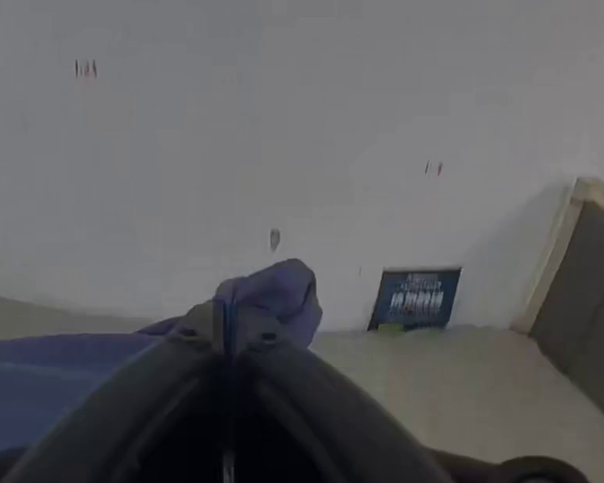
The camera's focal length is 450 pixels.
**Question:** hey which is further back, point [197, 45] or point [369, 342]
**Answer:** Point [369, 342] is the farther one.

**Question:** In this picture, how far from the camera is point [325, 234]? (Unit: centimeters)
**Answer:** 81.1cm or so.

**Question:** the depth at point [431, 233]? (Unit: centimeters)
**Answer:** About 84.5cm from the camera.

